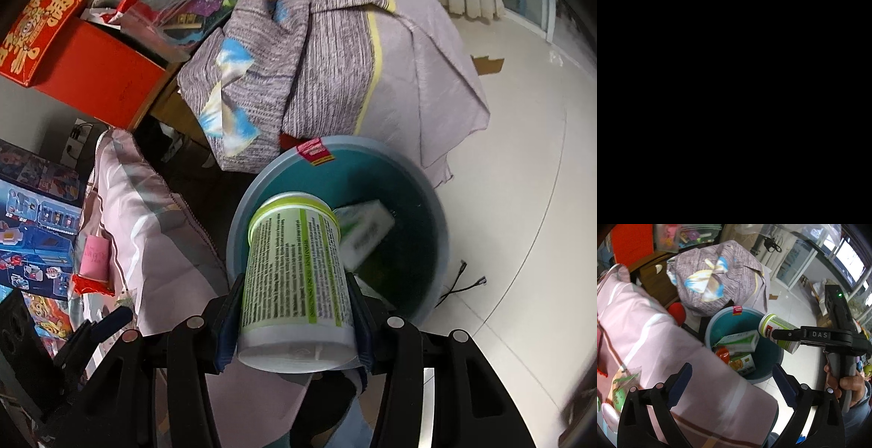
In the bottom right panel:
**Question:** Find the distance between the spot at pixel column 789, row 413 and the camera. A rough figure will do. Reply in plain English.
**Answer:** 59cm from the camera.

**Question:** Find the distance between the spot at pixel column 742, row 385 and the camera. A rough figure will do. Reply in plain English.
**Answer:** 16cm from the camera.

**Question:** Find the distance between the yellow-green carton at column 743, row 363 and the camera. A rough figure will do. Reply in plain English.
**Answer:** 34cm from the camera.

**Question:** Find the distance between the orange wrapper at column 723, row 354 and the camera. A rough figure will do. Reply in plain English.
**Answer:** 34cm from the camera.

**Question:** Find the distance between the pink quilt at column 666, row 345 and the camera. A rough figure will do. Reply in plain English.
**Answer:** 15cm from the camera.

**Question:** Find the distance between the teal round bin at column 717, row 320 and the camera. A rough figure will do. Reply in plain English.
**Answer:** 30cm from the camera.

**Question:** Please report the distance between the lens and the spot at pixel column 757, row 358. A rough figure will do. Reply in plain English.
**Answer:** Approximately 39cm.

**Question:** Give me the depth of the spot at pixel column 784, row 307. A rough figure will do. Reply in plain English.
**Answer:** It's 114cm away.

